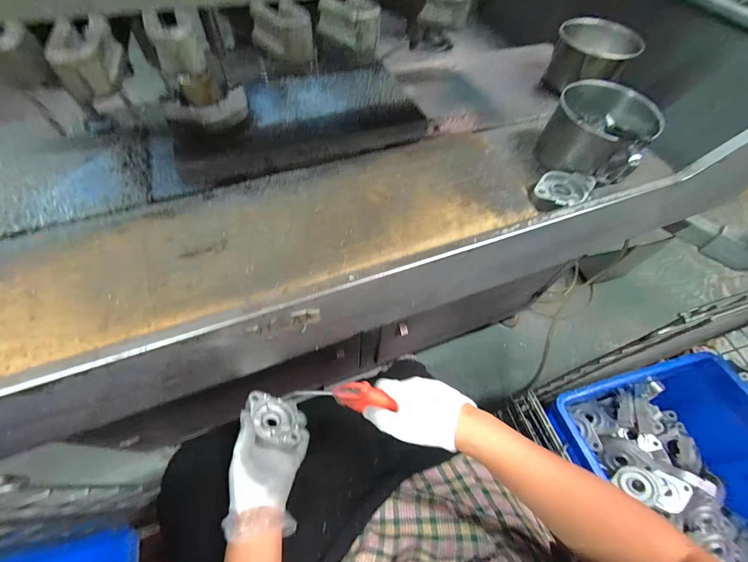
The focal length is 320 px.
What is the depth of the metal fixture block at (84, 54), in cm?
21.7
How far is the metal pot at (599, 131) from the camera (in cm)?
45.6
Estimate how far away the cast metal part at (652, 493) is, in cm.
62.4
